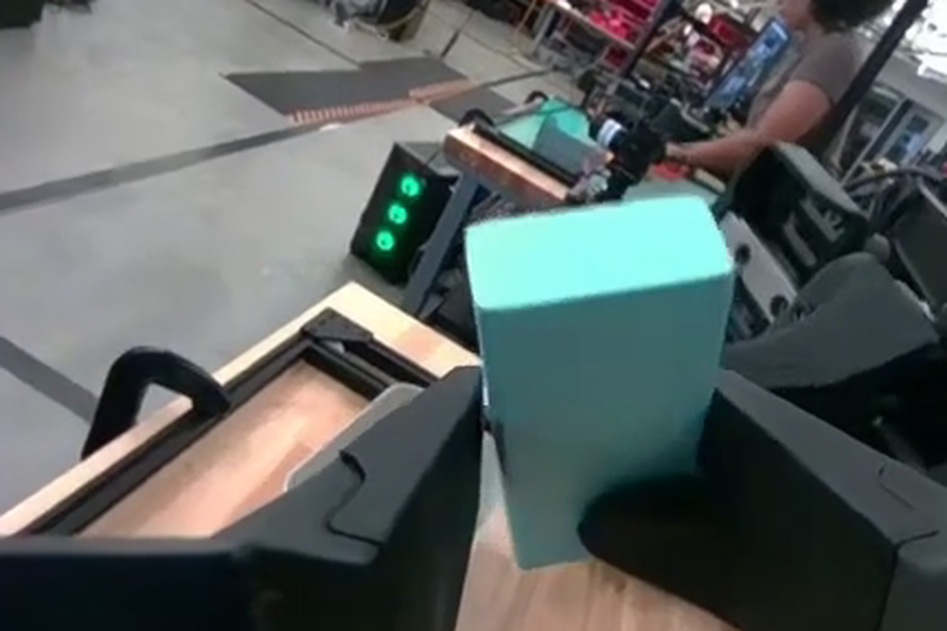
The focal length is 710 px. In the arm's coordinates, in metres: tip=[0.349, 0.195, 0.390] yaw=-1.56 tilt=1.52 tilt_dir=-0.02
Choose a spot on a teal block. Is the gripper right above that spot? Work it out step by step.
Teal block: pixel (597, 338)
Spot straight below the gripper: (536, 512)
Offset right in the picture: about -0.012 m (measured in the arm's xy plane; from this camera angle, the point appears right of the landing spot)
Offset up in the picture: about -0.018 m (measured in the arm's xy plane; from this camera angle, the point appears above the landing spot)
Picture right, in the arm's axes = (cos(yaw), sin(yaw)) = (cos(-1.56), sin(-1.56)) = (0.011, -1.000)
Picture up, in the arm's axes = (-sin(yaw), cos(yaw)) = (1.000, 0.011)
Move = offset right * picture right + offset up * picture up = -0.012 * (0.011, -1.000) + (-0.018) * (1.000, 0.011) = (-0.018, 0.012) m
Target = tip + move = (0.349, 0.195) + (-0.018, 0.012) = (0.331, 0.207) m
Length of the move = sqrt((-0.018)^2 + 0.012^2) = 0.022 m
Lined up (within 0.02 m)? 0.022 >= 0.02, so no
